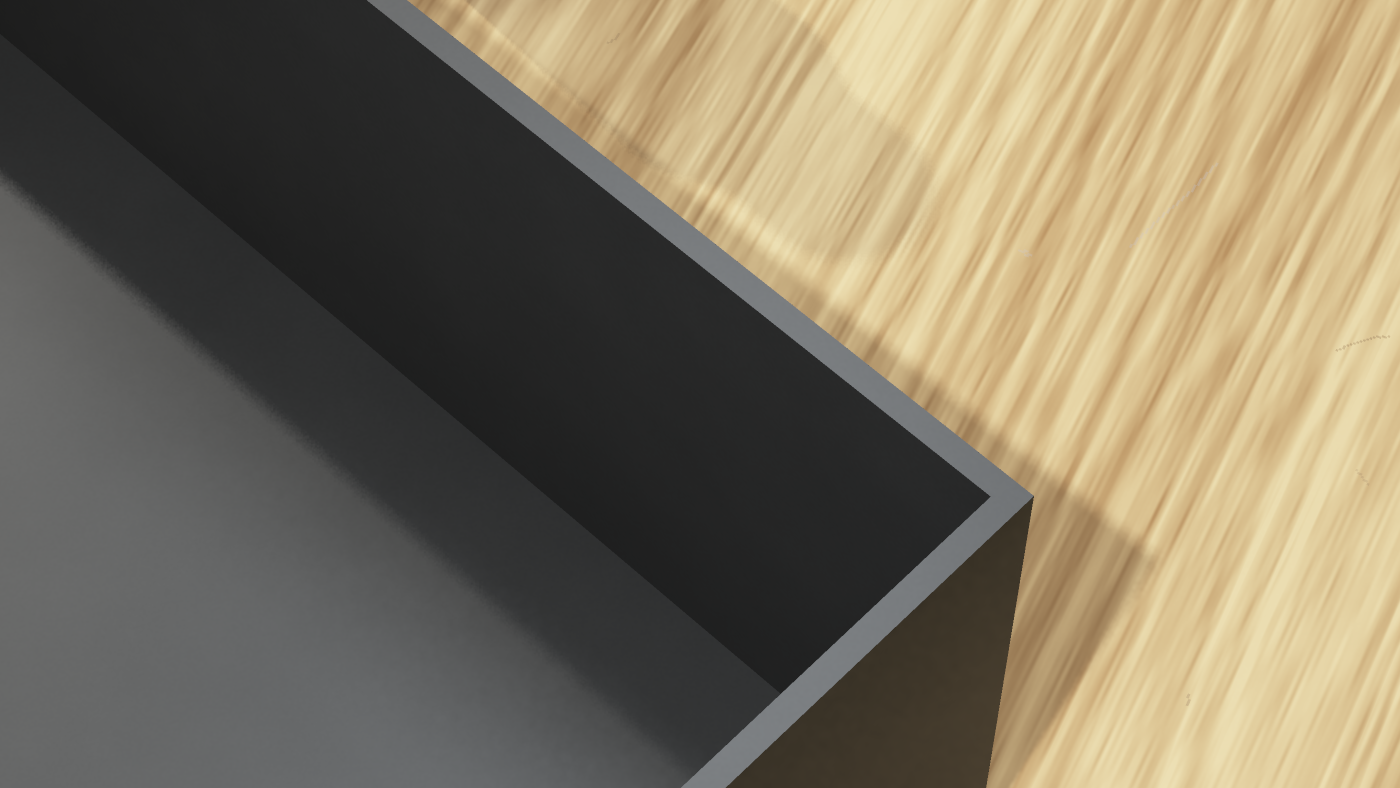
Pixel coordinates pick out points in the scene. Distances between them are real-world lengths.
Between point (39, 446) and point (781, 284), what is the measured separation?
147mm

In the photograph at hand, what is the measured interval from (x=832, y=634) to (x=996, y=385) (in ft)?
0.303

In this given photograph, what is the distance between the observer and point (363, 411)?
69.5 centimetres

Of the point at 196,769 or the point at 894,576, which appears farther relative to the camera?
the point at 196,769

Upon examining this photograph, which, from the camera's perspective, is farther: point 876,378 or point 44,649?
point 44,649

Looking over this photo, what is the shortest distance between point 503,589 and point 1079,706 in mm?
108

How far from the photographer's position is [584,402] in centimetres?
64.3

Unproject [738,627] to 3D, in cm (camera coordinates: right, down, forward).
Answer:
(0.7, 4.2, 65.8)

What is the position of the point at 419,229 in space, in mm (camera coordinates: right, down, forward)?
(-50, -29, 647)

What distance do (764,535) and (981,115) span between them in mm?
147

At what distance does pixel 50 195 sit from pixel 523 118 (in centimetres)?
16.8

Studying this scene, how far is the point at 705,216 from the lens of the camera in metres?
0.724

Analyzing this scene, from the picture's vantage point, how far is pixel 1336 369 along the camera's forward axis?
2.314 feet

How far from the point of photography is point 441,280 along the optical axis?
655mm

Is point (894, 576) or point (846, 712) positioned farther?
point (894, 576)

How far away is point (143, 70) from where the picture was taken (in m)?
0.697

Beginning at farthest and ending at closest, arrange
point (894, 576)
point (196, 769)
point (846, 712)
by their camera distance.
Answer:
point (196, 769) > point (894, 576) > point (846, 712)

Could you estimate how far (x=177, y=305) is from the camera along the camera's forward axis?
0.708 metres

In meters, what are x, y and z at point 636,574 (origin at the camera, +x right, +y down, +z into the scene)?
(-0.012, 0.034, 0.677)

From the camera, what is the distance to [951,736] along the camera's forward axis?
1.962ft

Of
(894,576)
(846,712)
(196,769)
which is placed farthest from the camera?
(196,769)

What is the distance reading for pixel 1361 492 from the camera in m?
0.691

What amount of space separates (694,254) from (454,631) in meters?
0.125
